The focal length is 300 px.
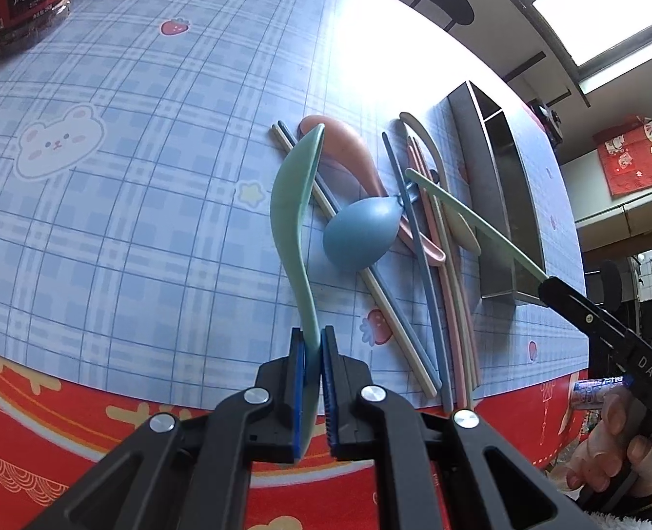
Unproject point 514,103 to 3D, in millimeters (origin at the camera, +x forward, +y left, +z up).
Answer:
(515, -437, 366)

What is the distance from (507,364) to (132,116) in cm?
39.2

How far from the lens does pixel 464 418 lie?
6.5cm

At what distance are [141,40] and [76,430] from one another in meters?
0.271

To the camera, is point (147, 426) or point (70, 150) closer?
point (147, 426)

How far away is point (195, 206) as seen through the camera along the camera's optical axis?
15.5 cm

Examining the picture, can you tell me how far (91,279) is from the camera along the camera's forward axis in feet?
0.391

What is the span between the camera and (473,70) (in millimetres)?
435

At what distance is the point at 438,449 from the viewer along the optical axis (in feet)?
0.213

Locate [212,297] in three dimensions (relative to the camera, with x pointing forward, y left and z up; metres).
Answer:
(0.150, 0.059, -0.017)

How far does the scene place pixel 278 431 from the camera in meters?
0.068

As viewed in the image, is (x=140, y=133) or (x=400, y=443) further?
(x=140, y=133)

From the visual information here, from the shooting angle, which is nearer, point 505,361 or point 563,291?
point 563,291

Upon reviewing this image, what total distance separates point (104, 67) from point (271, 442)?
0.248m

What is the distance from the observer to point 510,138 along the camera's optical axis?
325 millimetres

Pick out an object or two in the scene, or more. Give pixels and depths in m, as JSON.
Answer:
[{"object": "green spoon", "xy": [292, 204], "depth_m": 0.104}]

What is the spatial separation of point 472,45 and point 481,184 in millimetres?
1327

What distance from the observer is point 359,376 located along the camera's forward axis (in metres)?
0.089
